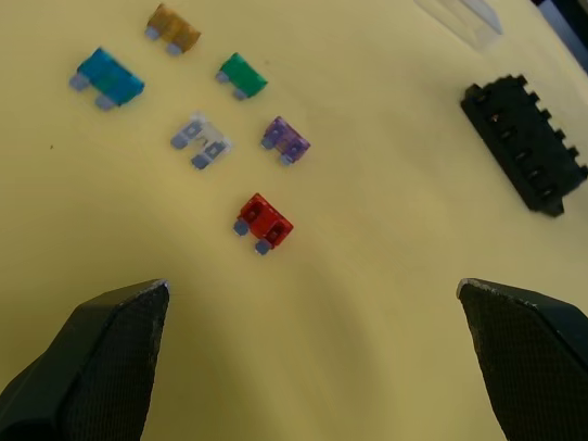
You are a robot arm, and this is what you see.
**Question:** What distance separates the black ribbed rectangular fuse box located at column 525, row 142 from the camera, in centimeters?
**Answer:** I'd say 27.6 cm.

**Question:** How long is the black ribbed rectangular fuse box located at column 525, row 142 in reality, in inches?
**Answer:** About 3.5 in.

